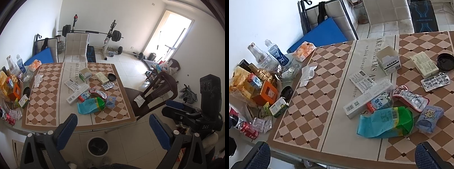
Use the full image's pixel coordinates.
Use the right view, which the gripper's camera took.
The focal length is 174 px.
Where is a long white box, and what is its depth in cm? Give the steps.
Position in the image: (366, 98)
Endpoints: (345, 112), (390, 82)
Apparent size = sqrt((390 - 345)^2 + (112 - 82)^2) = 54 px
True size ≈ 21.5 cm
Distance from the camera = focal length * true size / apparent size = 174 * 21.5 / 54 = 69.3 cm
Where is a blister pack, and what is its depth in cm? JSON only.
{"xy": [436, 81], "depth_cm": 59.7}
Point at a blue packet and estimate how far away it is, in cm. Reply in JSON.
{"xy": [429, 119], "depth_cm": 49.6}
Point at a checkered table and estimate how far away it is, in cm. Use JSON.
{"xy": [302, 124], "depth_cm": 73.6}
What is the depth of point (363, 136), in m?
0.589
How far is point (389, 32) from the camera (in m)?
1.381
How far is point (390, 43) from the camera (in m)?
0.833
